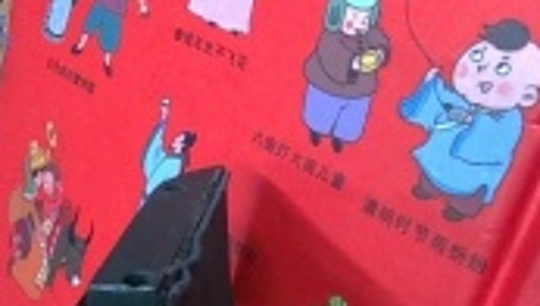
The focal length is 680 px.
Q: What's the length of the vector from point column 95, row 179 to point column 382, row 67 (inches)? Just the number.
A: 3.0
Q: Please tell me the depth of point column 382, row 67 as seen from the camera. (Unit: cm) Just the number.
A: 8.0
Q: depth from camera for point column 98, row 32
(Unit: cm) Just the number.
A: 14.0
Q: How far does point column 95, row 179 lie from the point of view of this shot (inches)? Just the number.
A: 5.4
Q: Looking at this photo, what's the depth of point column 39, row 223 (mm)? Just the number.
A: 146
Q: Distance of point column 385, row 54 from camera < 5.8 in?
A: yes
